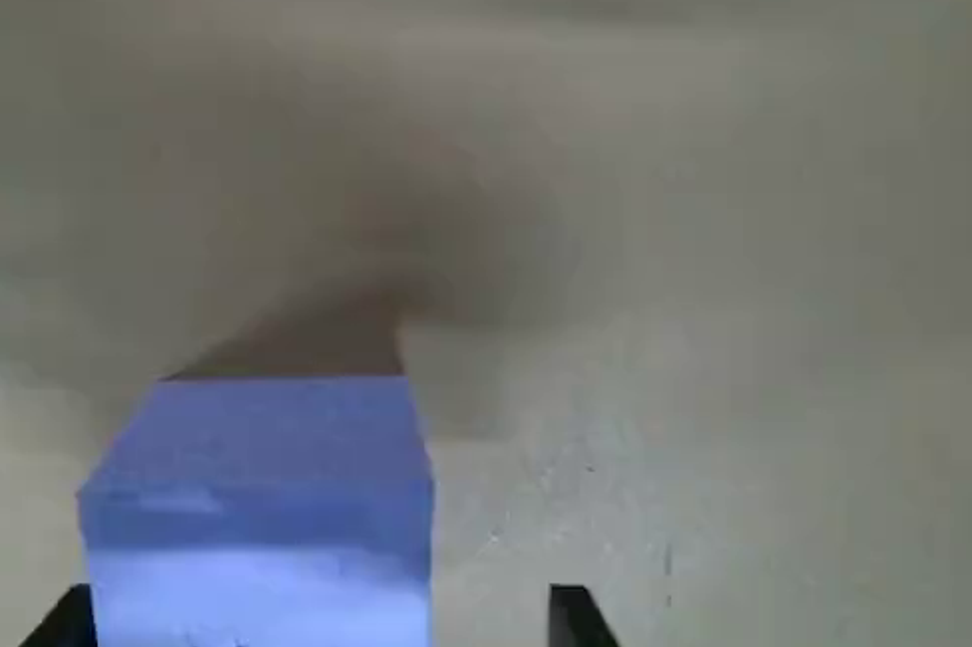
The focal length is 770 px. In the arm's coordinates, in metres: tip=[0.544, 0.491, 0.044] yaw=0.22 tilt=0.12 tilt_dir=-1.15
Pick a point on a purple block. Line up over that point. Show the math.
Purple block: pixel (267, 580)
Spot straight below the gripper: (336, 593)
Offset right in the image ≈ -0.010 m
Offset up in the image ≈ 0.020 m
Image right, in the arm's axes = (cos(yaw), sin(yaw)) = (cos(0.22), sin(0.22)) = (0.976, 0.218)
Image up, in the arm's axes = (-sin(yaw), cos(yaw)) = (-0.218, 0.976)
Move = offset right × image right + offset up × image up = -0.010 × (0.976, 0.218) + 0.020 × (-0.218, 0.976) = (-0.014, 0.017) m
Goal = tip + move = (0.544, 0.491) + (-0.014, 0.017) = (0.530, 0.508) m
Distance to move = √((-0.014)² + 0.017²) = 0.022 m
Already lined up (within 0.02 m)? 0.022 ≥ 0.02, so no
